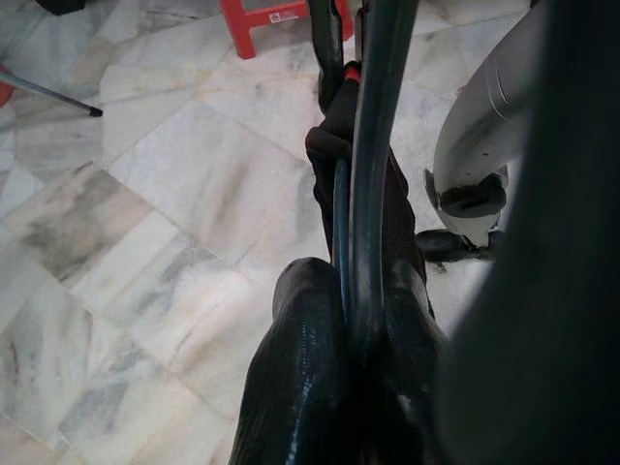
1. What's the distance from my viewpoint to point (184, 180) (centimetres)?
102.2 centimetres
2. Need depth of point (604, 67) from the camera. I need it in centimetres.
8.6 centimetres
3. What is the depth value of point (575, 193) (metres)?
0.080 metres
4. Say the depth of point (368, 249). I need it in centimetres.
7.3 centimetres
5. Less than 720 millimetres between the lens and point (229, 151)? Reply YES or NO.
NO
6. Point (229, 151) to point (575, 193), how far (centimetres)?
100.1 centimetres
